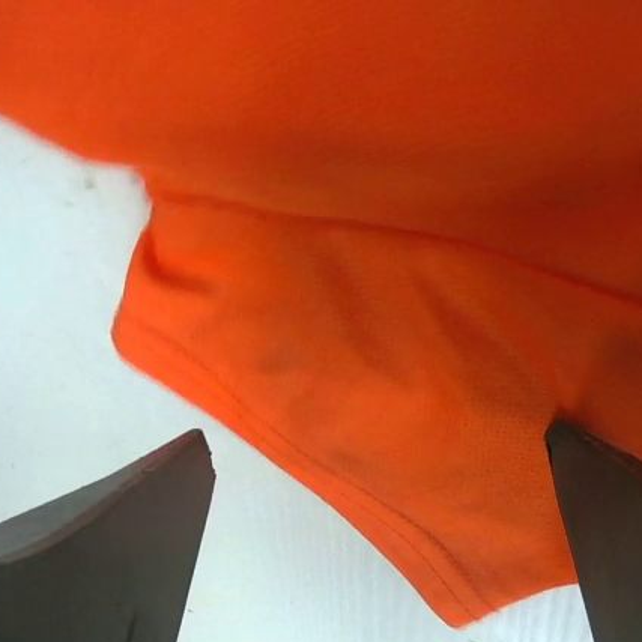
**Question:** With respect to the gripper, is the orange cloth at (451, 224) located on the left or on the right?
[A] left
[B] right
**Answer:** B

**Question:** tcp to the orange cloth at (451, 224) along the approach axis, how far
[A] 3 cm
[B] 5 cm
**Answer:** A

